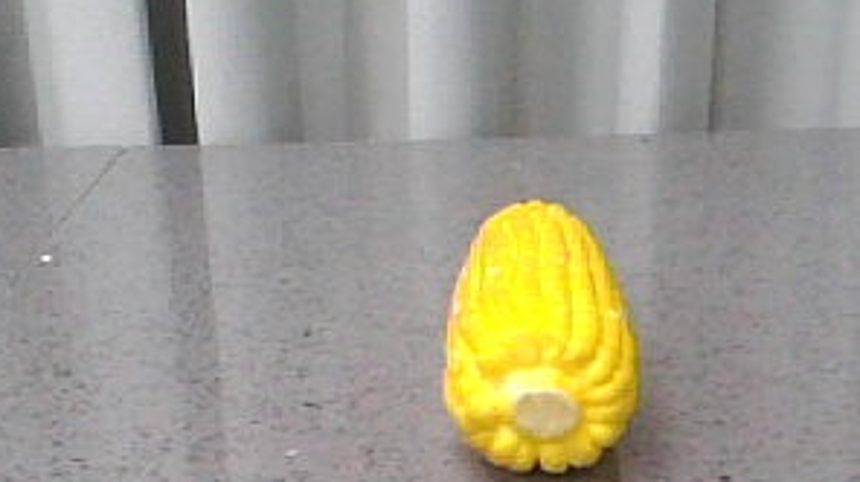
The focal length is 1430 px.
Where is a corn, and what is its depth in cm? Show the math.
Pixel: (541, 341)
Endpoints: (445, 333), (637, 342)
Size in pixels = √((637 − 445)² + (342 − 333)²) = 192 px
Actual size ≈ 5.1 cm
Depth = focal length × actual size ÷ size in pixels = 1430 × 5.1 ÷ 192 = 38.0 cm
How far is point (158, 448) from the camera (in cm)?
40.3
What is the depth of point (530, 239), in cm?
43.0
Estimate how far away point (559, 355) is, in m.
0.358
